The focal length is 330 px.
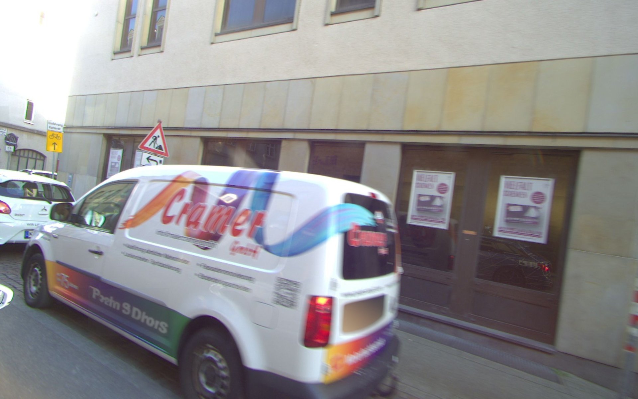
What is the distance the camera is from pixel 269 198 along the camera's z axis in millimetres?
2401

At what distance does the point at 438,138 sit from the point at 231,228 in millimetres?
3861

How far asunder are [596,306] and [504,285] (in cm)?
102

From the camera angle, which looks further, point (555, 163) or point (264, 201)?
point (555, 163)

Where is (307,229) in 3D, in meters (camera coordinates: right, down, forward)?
(-0.08, 0.13, 2.13)

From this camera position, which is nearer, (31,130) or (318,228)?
(318,228)

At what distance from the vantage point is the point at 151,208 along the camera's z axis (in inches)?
116

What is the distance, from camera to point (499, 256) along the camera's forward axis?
4778 millimetres

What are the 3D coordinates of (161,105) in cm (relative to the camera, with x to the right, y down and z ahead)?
(-412, -256, 849)

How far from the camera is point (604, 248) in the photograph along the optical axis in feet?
13.4

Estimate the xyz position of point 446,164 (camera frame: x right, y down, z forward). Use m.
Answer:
(1.98, -0.66, 5.16)

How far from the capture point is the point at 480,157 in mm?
4956

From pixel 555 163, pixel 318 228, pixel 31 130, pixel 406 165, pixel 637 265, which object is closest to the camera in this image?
pixel 318 228

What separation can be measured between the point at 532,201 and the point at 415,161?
1755 mm

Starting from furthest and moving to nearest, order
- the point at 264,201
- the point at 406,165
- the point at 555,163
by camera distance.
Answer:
the point at 406,165
the point at 555,163
the point at 264,201

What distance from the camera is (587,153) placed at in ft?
13.9

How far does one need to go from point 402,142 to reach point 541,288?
9.32 feet

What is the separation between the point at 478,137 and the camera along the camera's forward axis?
191 inches

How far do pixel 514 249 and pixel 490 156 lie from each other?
134 cm

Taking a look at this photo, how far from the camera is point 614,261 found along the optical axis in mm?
4039

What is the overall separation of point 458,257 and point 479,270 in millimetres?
336

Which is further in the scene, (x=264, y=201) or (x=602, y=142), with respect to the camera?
(x=602, y=142)

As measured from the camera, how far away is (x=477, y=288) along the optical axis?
4833mm
